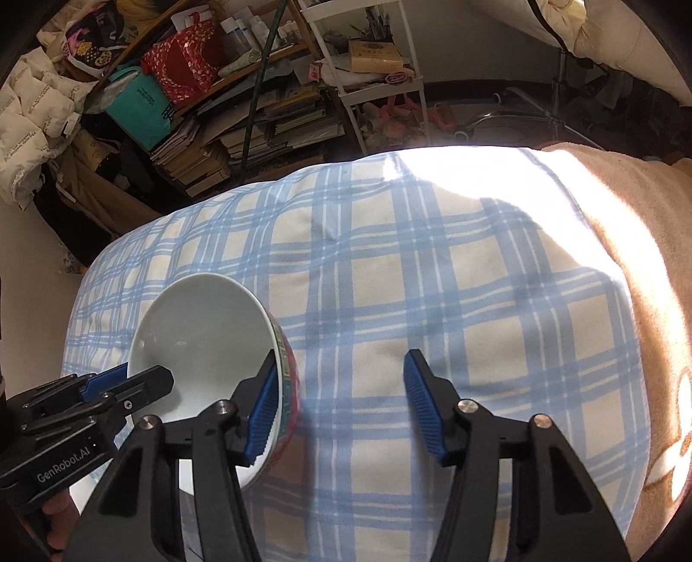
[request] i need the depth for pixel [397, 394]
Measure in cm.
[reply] 11.6 centimetres
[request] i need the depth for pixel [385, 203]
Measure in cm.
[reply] 17.1 centimetres
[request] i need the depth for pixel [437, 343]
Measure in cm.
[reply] 12.0 centimetres
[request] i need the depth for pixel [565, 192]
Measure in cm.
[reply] 13.3 centimetres
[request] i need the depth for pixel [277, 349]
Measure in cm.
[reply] 9.5 centimetres
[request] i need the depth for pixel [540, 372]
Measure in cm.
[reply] 9.3 centimetres
